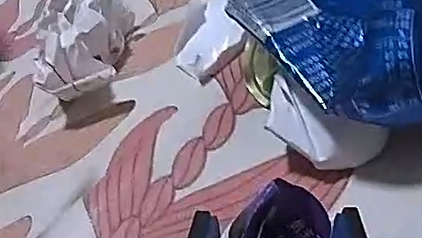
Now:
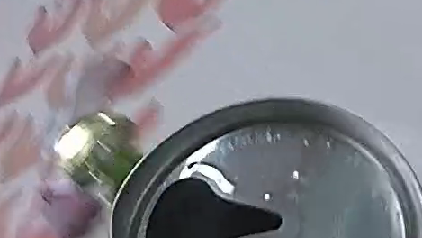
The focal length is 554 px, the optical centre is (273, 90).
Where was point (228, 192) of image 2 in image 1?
moved
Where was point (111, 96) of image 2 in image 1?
out of view
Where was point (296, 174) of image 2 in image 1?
moved
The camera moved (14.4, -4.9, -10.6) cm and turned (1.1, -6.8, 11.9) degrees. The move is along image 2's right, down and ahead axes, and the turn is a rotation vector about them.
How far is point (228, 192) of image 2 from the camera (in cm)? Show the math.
In image 1: it moved, so can't triangulate
Depth by eye ≈ 10.1 cm
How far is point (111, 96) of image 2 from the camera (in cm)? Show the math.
In image 1: out of view, so can't triangulate
Depth by eye ≈ 35.4 cm
